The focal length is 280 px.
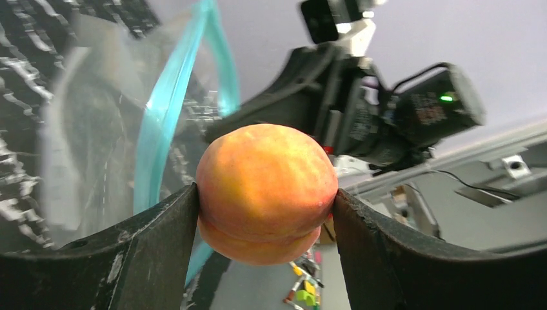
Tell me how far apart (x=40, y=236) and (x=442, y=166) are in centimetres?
83.9

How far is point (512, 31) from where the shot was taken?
596 millimetres

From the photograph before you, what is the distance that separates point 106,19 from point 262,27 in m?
0.34

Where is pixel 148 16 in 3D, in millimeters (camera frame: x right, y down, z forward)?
(-279, -327, 640)

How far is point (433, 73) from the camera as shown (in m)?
0.24

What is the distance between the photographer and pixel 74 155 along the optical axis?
365 mm

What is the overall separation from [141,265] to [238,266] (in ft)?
1.81

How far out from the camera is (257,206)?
121mm

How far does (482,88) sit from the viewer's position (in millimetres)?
658

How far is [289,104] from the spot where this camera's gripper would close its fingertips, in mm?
90

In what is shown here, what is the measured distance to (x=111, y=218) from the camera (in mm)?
377

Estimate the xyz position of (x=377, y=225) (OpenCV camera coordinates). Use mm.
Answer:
(36, 22, 91)

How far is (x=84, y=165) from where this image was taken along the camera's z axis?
372 millimetres

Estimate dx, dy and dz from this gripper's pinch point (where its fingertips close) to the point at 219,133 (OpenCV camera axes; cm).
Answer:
(-3.2, -3.6, 4.4)

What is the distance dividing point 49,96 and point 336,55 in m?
0.38

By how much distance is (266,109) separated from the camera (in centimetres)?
20.6

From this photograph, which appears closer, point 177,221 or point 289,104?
point 177,221

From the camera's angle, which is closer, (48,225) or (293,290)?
(48,225)

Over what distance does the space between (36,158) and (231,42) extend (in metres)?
0.53

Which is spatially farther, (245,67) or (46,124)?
(245,67)

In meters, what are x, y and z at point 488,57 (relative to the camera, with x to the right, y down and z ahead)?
(0.502, -0.228, 0.627)

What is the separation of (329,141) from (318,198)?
4.06 inches

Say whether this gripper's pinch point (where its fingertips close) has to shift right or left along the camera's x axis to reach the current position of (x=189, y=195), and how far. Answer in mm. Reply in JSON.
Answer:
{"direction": "left", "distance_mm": 35}

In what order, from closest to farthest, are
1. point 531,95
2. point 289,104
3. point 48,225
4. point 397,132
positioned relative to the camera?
point 289,104 < point 397,132 < point 48,225 < point 531,95

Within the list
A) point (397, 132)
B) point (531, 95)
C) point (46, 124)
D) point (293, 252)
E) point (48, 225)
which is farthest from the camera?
point (531, 95)

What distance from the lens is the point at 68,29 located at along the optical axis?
0.43m

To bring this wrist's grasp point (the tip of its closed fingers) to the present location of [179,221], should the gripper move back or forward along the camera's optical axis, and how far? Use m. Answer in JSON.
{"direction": "back", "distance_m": 0.035}
